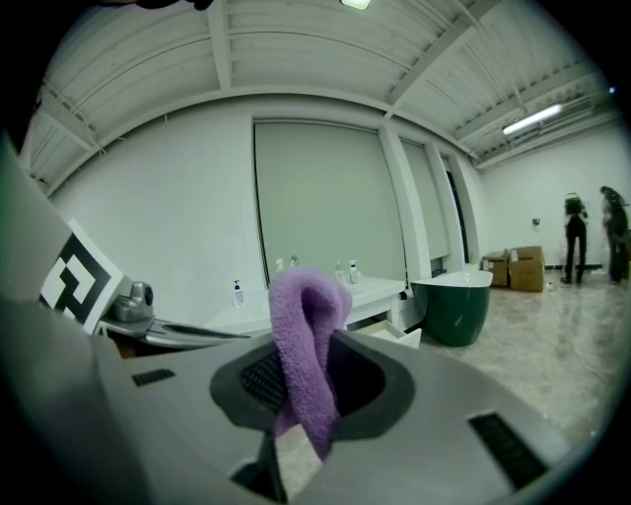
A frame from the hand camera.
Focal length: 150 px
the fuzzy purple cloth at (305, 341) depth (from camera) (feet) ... 0.3
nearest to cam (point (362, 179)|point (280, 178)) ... point (280, 178)
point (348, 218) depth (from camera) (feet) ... 4.6
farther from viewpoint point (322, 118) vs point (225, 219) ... point (322, 118)
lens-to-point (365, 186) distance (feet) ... 4.9
